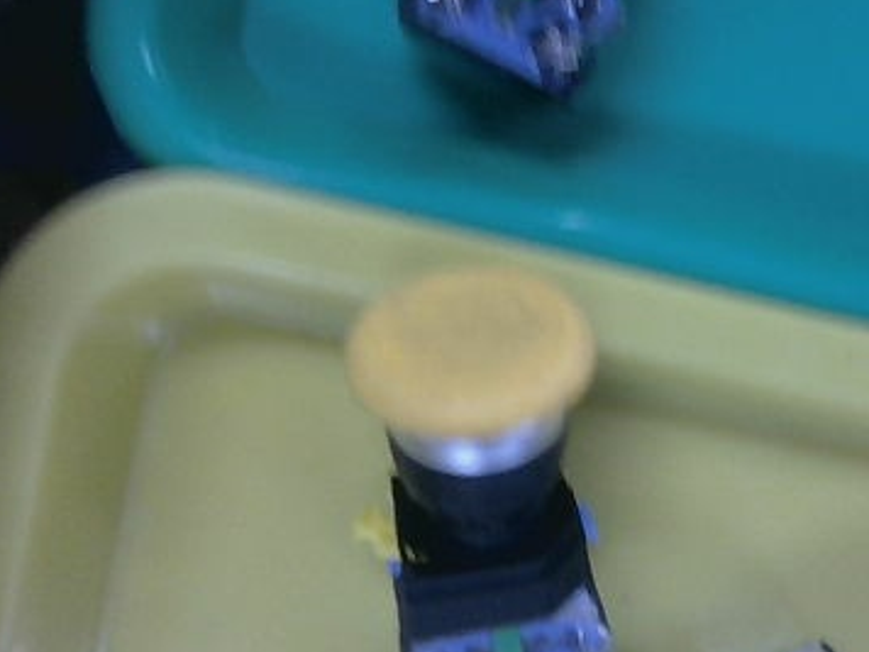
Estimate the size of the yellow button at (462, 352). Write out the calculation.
Actual span ≈ 3.8 cm
Endpoints: (347, 352), (594, 352)
Span in pixels = 594 - 347 = 247 px
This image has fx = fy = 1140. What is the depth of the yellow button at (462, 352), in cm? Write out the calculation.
Depth = focal length × actual span / span in pixels = 1140 × 3.8 / 247 = 17.5 cm
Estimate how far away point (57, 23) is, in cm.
20.5
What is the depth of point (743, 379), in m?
0.21
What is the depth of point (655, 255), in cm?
20.6
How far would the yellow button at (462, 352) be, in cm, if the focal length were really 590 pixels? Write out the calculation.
Depth = focal length × actual span / span in pixels = 590 × 3.8 / 247 = 9.1 cm
